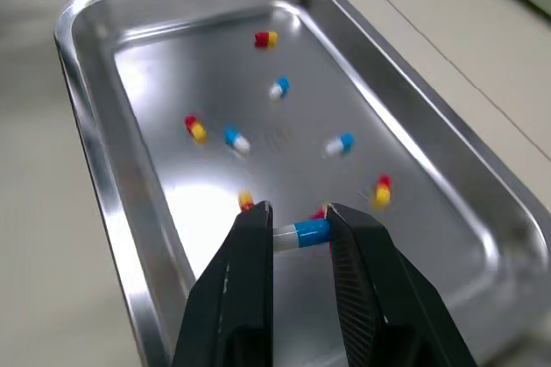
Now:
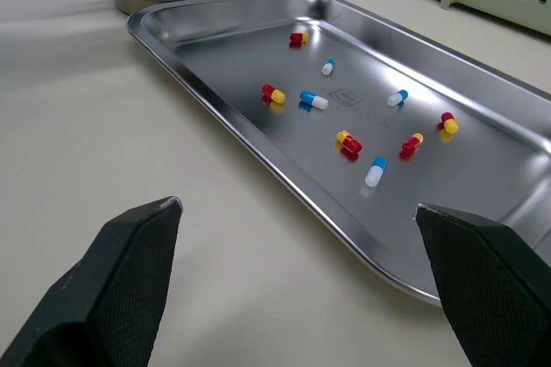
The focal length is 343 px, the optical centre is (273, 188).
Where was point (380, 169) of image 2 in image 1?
hidden
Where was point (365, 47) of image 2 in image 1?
[339, 58]
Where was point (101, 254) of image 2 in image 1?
on the gripper
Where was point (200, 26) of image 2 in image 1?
[152, 16]
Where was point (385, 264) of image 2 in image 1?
out of view
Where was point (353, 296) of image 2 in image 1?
out of view
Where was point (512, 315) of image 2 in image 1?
on the gripper
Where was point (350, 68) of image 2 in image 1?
[307, 91]
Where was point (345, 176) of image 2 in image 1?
hidden
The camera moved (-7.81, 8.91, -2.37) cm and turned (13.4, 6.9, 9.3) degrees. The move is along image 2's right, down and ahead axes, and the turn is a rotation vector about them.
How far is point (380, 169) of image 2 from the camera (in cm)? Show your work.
In image 1: hidden, so can't triangulate
Depth by eye: about 18.9 cm
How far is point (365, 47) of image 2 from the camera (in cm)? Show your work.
In image 1: (339, 58)
Lens distortion: small
Corrected for the turn = (339, 58) rotated by (-13.4, -6.9, -9.3) degrees = (280, 140)
Shift in y = 140 - 47 = 93 px
Pixels from centre = 140 - 188 = -48 px
Depth = (focal length * move down - pixels from centre * move ahead) / shift = (343 * 8.91 - (-48) * (-2.37)) / 93 = (3056.13 - 113.76) / 93 = 2942.37 / 93 = 31.6 cm
